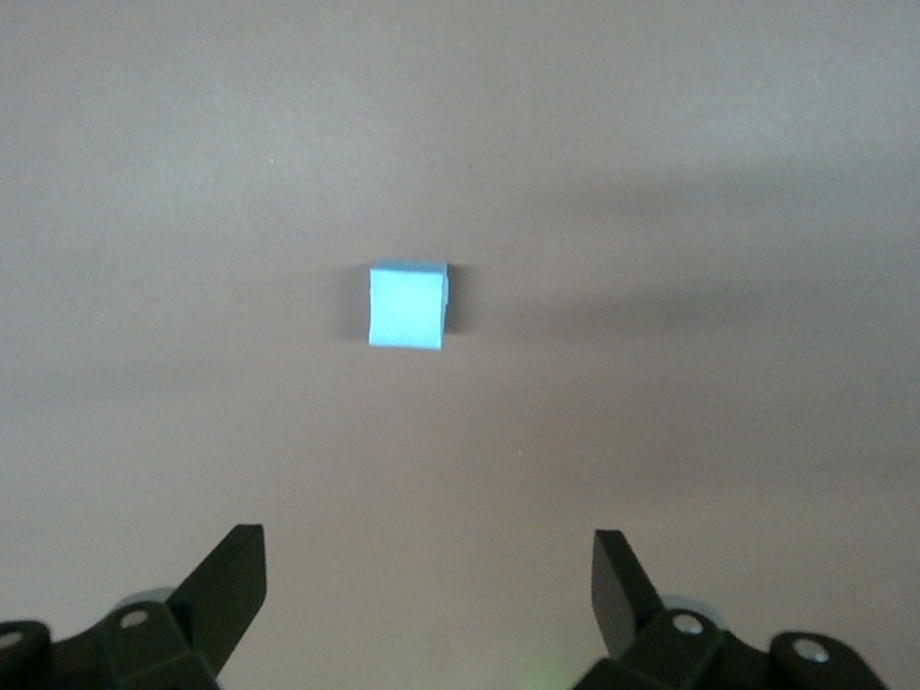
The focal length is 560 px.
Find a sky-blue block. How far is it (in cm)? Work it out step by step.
Position in the image: (407, 288)
Edges: (370, 303), (445, 305)
Apparent span = √((445 − 370)² + (305 − 303)²) = 75 px
True span ≈ 5.9 cm
Distance = focal length × true span ÷ apparent span = 560 × 5.9 ÷ 75 = 44.1 cm
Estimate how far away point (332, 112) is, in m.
0.454
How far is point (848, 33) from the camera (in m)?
0.434
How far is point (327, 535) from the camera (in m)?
0.570
